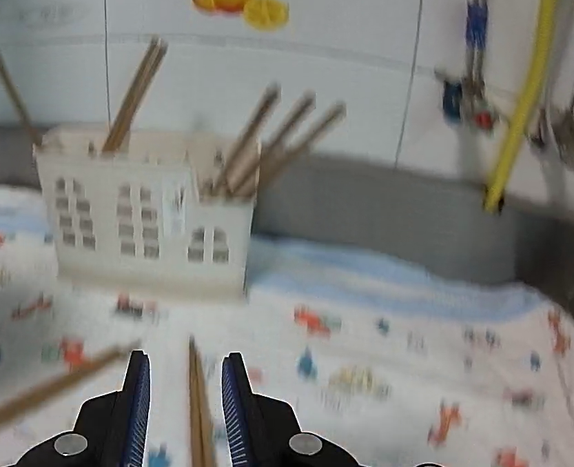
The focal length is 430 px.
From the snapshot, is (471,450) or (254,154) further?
(254,154)

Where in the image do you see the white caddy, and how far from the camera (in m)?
[145, 221], 0.344 m

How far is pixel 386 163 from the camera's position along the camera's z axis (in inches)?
18.11

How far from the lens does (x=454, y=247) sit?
475mm

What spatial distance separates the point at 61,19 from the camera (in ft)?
1.289

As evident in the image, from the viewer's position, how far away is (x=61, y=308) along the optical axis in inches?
13.75

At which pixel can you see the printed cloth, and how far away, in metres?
(389, 383), 0.339 metres

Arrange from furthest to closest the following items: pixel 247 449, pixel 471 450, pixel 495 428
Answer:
pixel 495 428, pixel 471 450, pixel 247 449

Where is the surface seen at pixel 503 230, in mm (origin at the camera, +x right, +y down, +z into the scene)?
(260, -8, 458)

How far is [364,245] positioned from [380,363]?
0.521ft

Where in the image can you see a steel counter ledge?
(389, 204)

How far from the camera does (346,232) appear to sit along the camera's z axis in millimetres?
478

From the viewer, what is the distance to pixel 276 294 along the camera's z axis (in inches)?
16.55

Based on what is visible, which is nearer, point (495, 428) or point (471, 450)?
point (471, 450)

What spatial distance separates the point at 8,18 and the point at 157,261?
14.33 inches

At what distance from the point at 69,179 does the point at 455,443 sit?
1.276 feet

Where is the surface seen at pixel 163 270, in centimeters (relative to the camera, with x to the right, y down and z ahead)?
(-11.2, 3.3, 37.3)

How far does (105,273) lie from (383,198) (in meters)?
0.299

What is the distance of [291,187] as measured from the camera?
0.457 m

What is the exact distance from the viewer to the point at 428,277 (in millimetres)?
485
